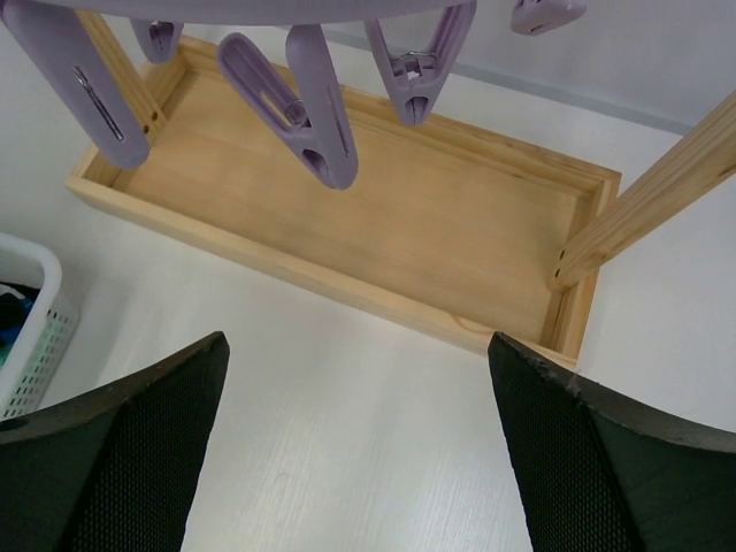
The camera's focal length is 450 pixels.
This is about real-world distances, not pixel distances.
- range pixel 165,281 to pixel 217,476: 217 mm
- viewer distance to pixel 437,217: 525 mm
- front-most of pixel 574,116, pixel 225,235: pixel 225,235
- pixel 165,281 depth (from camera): 503 mm
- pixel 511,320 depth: 485 mm
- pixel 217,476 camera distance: 437 mm
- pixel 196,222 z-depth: 471 mm
